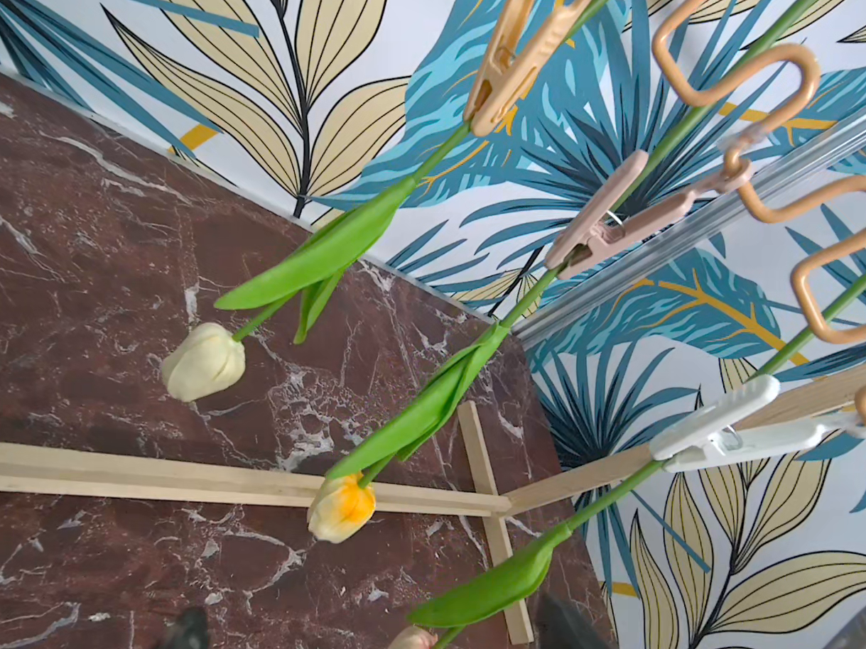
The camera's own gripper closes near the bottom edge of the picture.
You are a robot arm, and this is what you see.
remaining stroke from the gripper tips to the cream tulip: 6.4 inches
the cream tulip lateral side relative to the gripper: left
